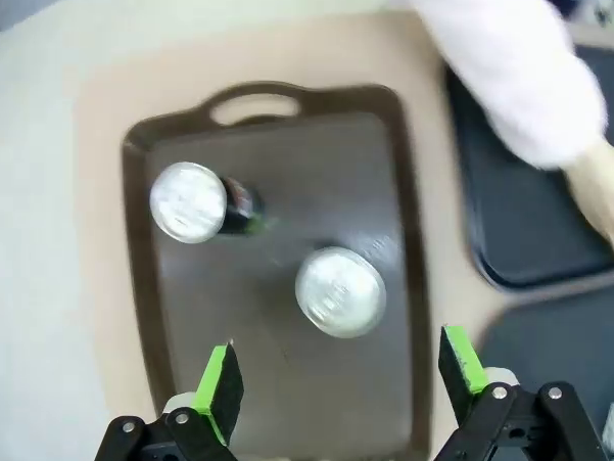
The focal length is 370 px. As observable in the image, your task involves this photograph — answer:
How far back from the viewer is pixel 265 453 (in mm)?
356

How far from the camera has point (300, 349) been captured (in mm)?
351

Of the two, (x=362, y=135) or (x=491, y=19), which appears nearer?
(x=491, y=19)

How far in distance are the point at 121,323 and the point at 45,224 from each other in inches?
6.43

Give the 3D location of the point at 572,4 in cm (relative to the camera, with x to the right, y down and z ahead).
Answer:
(32.1, -27.4, 30.1)

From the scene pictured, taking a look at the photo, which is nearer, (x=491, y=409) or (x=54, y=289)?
(x=491, y=409)

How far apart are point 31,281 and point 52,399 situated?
168mm

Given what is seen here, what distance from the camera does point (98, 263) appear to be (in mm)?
374

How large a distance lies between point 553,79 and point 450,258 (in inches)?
7.57

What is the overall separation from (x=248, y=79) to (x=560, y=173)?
34.4cm

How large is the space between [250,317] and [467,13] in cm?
33.0

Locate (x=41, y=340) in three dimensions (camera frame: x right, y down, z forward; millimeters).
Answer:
(-355, 147, 389)

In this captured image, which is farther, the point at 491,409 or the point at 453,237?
the point at 453,237

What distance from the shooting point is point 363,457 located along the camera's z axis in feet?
1.137

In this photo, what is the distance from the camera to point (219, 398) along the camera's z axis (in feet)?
0.342

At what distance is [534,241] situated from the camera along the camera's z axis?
1.086ft

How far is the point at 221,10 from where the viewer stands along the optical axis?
14.13 inches

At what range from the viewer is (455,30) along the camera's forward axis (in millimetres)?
241

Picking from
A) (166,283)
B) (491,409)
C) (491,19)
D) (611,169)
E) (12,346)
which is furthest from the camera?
(12,346)

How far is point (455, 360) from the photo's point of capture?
0.109 meters

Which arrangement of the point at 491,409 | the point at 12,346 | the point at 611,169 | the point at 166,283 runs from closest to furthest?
the point at 491,409, the point at 611,169, the point at 166,283, the point at 12,346

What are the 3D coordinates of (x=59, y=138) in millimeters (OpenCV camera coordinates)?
(-308, -115, 380)

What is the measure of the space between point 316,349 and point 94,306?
25.9cm
